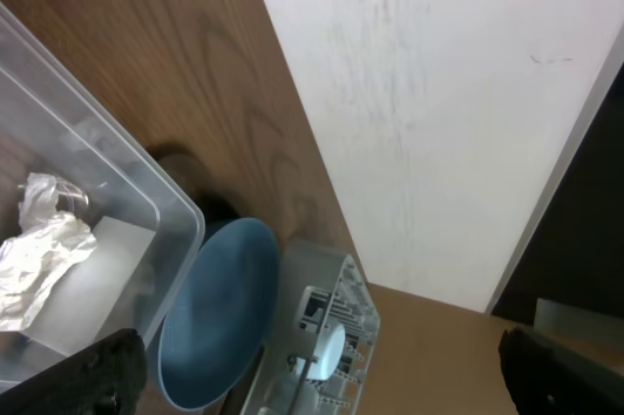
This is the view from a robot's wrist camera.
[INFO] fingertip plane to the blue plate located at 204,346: 25.6 cm
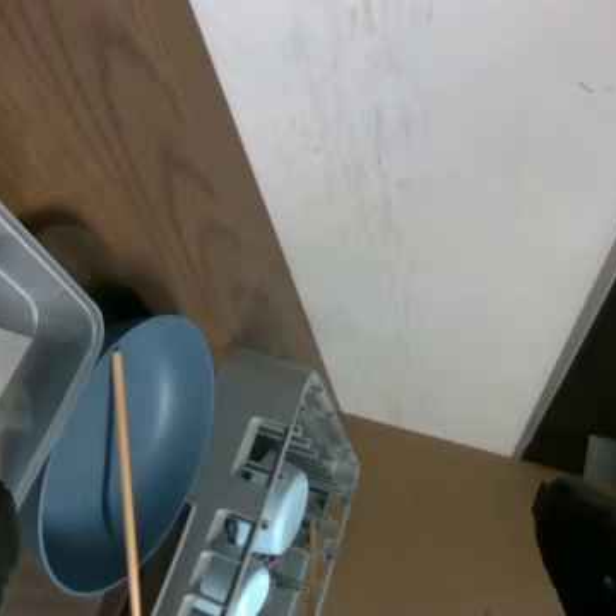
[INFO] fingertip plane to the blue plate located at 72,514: 23.1 cm
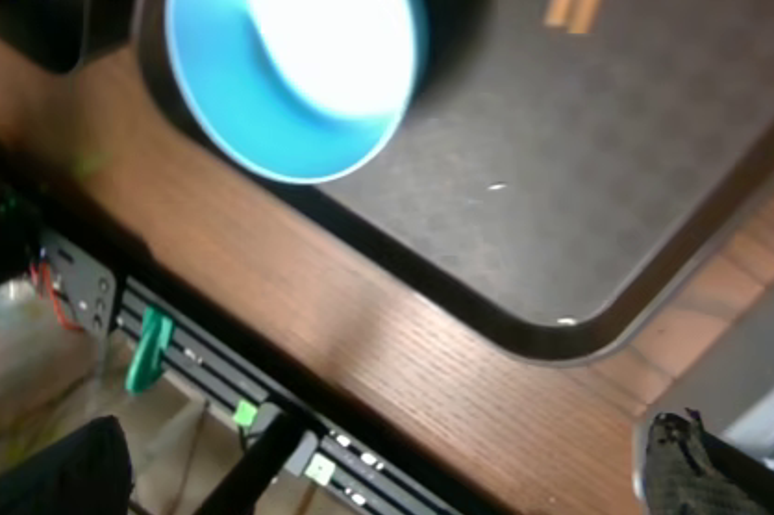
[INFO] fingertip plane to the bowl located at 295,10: 23.9 cm
